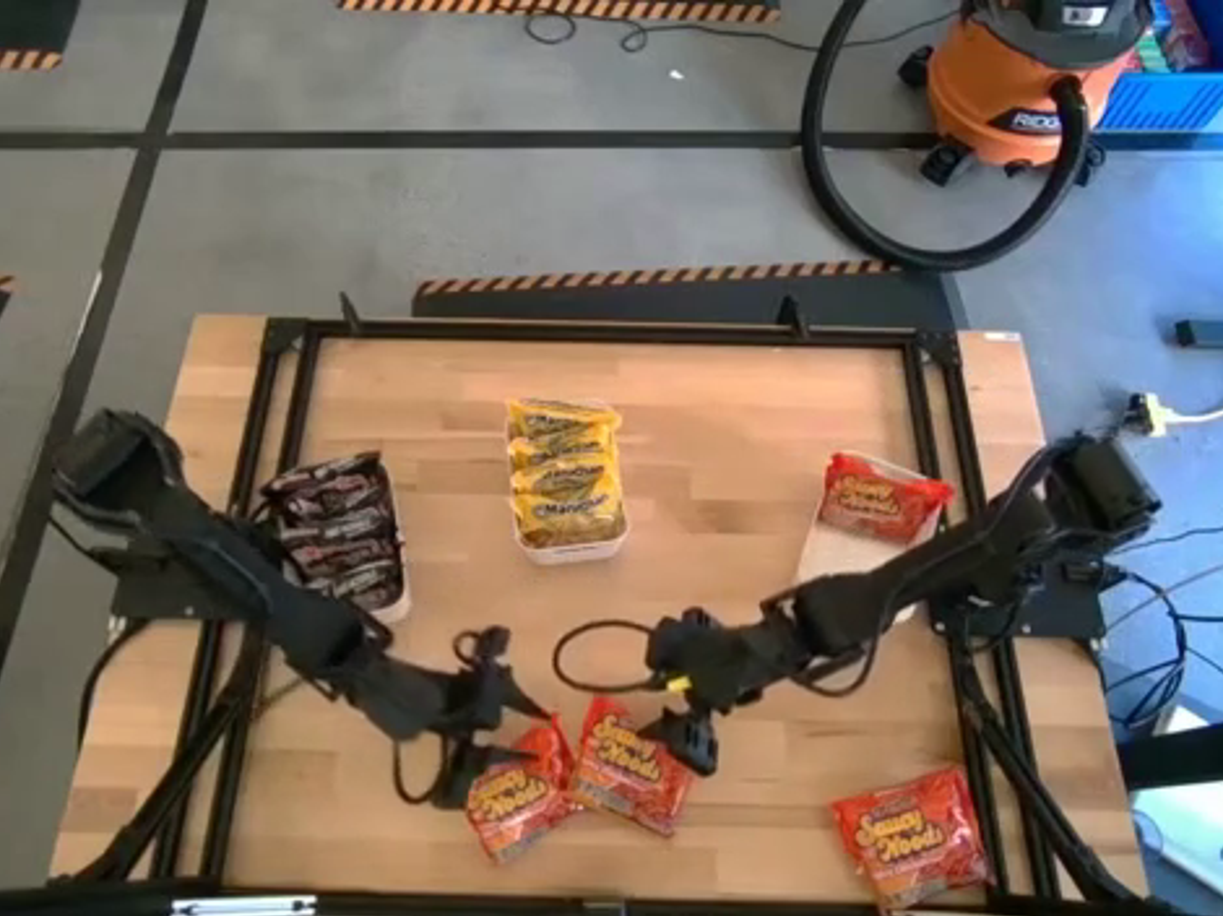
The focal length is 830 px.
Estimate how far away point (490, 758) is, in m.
0.807
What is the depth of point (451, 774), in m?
0.786
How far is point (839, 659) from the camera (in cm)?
73.6
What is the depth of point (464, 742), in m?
0.822
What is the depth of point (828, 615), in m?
0.739
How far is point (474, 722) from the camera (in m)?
0.759
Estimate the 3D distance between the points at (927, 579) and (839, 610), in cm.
8.0
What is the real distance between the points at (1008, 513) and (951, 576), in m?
0.068
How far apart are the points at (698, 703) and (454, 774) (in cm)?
24.8
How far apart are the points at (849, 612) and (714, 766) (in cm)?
20.1
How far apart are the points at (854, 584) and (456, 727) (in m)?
0.391
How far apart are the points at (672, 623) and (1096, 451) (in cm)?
40.4
